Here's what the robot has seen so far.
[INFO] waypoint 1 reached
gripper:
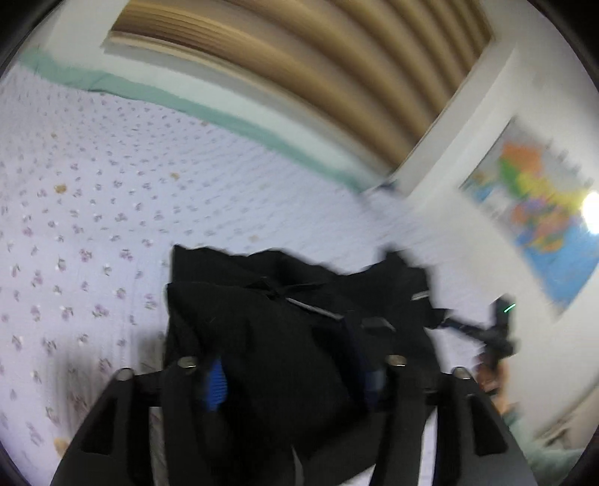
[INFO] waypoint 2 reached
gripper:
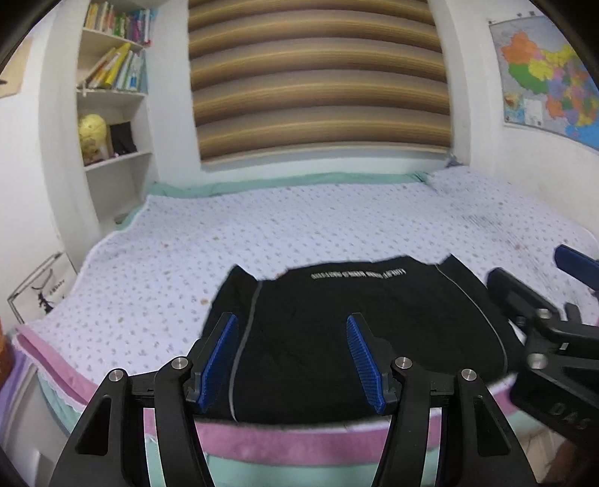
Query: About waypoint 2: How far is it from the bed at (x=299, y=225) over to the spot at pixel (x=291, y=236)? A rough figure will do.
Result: 3 in.
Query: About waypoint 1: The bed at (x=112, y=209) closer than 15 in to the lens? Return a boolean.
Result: True
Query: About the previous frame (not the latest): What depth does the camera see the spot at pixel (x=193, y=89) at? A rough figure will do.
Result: 21 in.
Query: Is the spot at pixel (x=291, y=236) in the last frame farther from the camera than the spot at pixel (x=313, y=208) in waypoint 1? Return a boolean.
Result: True
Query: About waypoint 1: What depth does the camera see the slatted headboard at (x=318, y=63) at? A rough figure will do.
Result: 23 in.
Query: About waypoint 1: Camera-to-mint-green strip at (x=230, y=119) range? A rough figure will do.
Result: 26 in.
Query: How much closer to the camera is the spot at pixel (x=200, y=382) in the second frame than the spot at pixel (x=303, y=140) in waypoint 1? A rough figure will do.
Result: 30 in.
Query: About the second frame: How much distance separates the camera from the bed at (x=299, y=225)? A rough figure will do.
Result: 32 in.
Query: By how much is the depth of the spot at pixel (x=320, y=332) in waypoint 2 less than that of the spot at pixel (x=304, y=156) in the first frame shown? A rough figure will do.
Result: 20 in.
